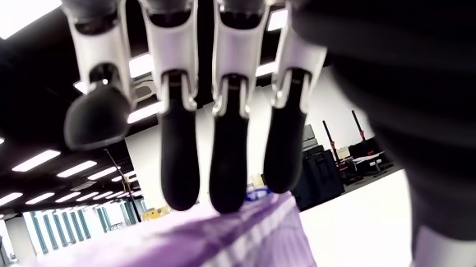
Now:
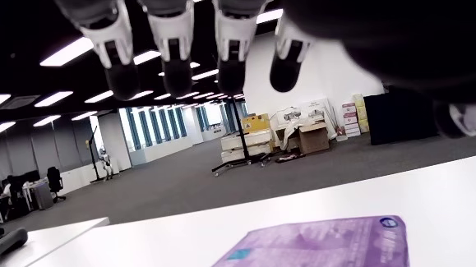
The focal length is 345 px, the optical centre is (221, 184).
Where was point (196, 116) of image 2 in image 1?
[97, 217]
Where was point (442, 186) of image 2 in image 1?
[352, 208]
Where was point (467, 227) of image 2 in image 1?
[391, 225]
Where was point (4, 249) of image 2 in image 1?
out of view
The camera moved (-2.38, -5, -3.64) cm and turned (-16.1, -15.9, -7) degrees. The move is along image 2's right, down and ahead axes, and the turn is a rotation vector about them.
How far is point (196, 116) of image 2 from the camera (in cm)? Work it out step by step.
Same point in image 1: (97, 217)
Lens distortion: too large to triangulate
Depth by eye ≈ 561.1 cm
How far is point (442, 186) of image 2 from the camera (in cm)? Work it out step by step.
Same point in image 1: (352, 208)
Lens distortion: too large to triangulate
Depth by eye ≈ 36.3 cm
